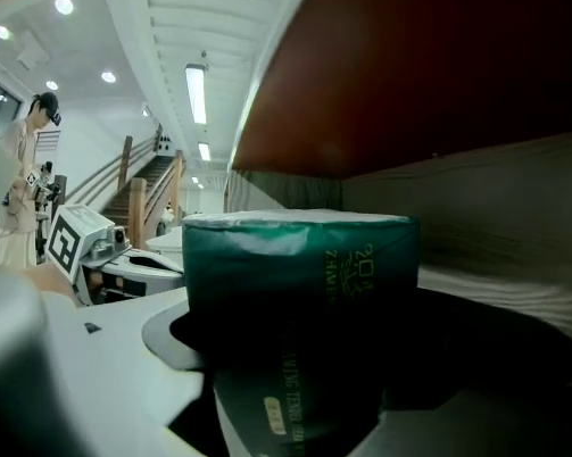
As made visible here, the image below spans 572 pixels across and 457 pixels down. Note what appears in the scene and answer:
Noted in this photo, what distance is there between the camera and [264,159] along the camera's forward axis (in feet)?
0.43

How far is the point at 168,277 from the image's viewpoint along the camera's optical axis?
19.2cm

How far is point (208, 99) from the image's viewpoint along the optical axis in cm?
208.6

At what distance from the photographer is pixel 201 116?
6.683ft

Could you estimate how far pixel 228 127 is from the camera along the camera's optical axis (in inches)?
118.48

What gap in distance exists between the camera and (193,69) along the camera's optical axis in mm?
1149

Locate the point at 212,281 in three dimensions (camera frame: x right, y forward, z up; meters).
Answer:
(-0.043, 0.098, -0.031)

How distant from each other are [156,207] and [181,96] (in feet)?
6.30

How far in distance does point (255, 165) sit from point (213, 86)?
268.5 cm

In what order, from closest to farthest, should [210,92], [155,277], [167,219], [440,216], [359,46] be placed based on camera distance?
1. [359,46]
2. [440,216]
3. [155,277]
4. [210,92]
5. [167,219]

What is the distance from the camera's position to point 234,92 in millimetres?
1954

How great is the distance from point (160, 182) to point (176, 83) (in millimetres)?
1711

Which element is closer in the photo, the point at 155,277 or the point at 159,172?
the point at 155,277

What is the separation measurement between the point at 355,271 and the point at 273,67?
121 millimetres

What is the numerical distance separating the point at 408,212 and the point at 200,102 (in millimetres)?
2502

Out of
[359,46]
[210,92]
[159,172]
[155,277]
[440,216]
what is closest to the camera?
[359,46]

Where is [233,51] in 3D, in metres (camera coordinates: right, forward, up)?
(-0.628, 1.245, 1.848)

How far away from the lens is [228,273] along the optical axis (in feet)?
0.32

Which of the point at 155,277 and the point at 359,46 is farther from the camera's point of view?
the point at 155,277

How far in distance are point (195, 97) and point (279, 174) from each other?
2309 millimetres

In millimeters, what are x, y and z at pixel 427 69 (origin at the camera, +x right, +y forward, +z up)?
(83, 55, 92)

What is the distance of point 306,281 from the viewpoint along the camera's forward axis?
9.4 cm

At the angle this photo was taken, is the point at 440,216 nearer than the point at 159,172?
Yes
